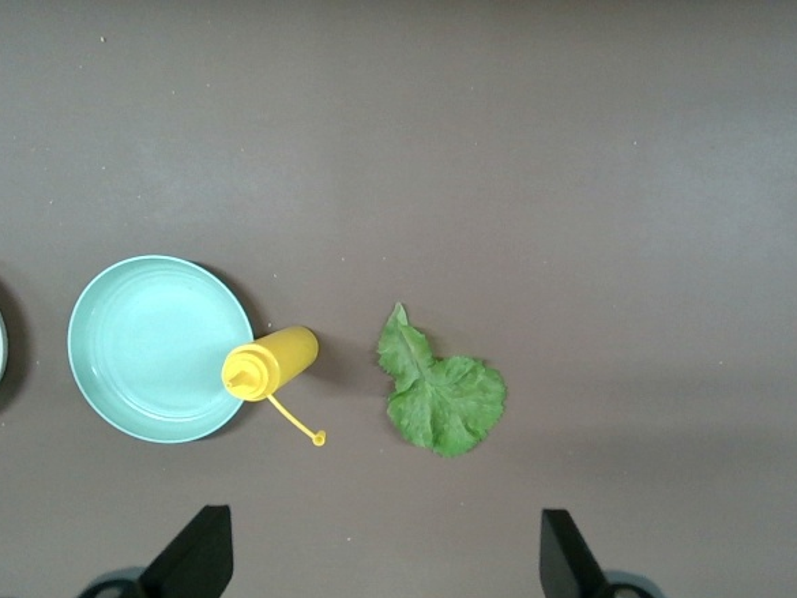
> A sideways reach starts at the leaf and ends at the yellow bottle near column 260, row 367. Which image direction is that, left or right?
Left
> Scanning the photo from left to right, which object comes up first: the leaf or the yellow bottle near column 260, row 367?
The yellow bottle
